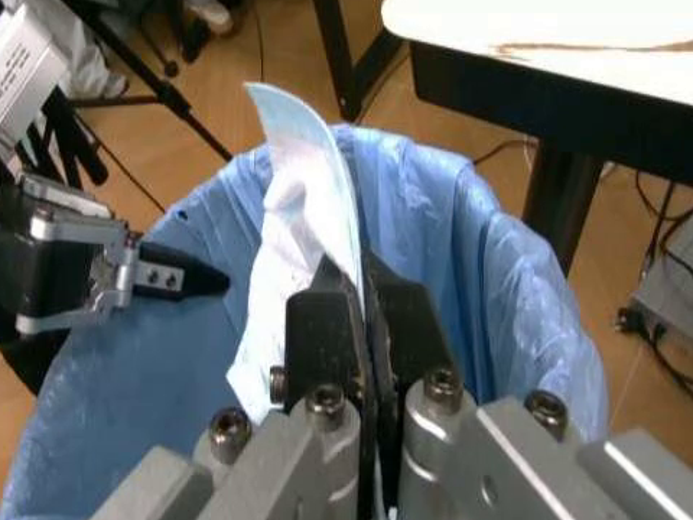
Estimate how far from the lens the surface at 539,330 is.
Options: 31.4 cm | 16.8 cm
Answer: 16.8 cm
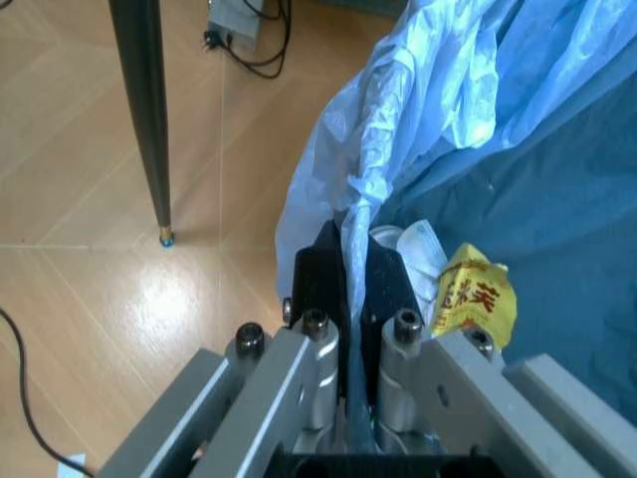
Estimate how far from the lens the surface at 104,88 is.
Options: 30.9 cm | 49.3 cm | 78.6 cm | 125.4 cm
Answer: 78.6 cm
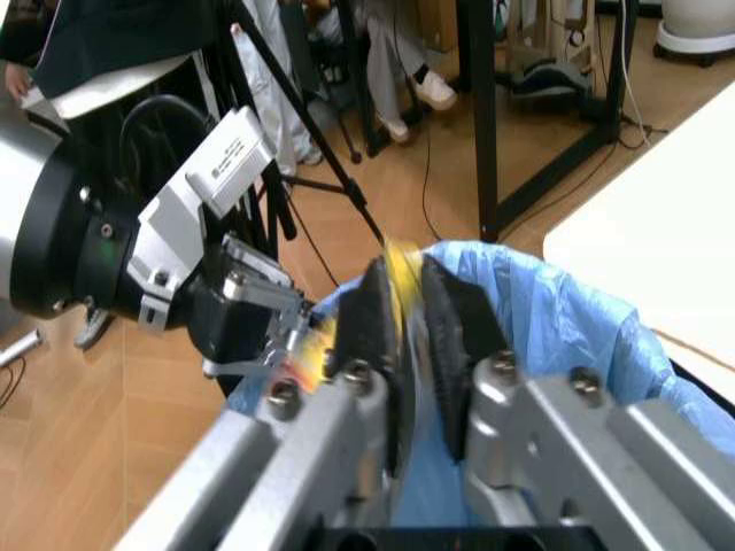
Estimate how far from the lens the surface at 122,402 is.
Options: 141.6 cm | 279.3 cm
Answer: 141.6 cm
